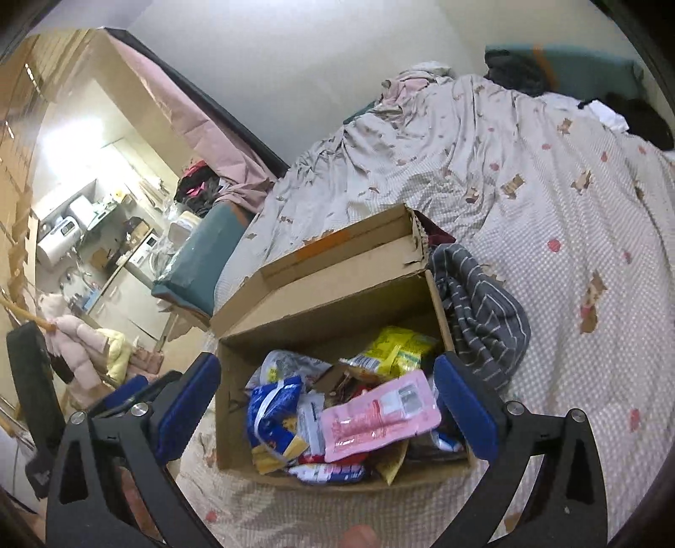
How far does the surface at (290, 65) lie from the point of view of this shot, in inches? About 43.9 in from the camera.
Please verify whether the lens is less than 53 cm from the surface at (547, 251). Yes.
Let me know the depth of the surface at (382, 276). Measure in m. 0.254 m from the camera.
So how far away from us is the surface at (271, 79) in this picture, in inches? About 46.0 in.
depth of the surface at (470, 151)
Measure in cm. I'd estimate 49.2 cm.
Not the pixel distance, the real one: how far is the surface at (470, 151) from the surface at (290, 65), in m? 1.259 m or so.
